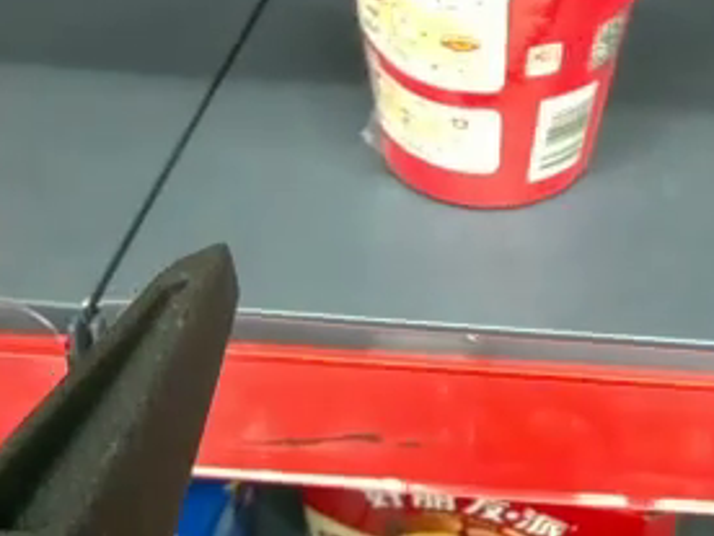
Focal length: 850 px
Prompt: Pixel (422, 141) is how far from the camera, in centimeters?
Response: 26

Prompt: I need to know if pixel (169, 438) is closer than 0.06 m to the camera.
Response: No.

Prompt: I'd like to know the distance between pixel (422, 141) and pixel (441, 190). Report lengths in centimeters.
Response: 2

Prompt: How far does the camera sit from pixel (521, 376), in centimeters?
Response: 22

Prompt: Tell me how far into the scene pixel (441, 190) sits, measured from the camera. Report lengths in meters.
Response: 0.27

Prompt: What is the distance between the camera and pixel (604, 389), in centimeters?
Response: 22

